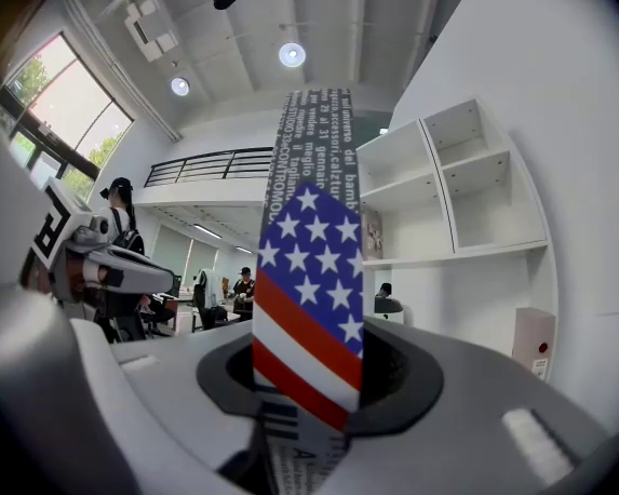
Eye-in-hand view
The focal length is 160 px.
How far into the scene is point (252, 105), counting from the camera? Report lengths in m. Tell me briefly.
Somewhere near 3.15m.
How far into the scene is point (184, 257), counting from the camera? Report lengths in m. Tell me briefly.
Looks like 5.16m.
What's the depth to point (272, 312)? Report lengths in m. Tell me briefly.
About 0.07m from the camera.
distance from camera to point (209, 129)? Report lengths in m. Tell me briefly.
It's roughly 3.38m from the lens.
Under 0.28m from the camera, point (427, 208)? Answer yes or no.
no
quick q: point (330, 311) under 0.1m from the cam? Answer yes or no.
yes
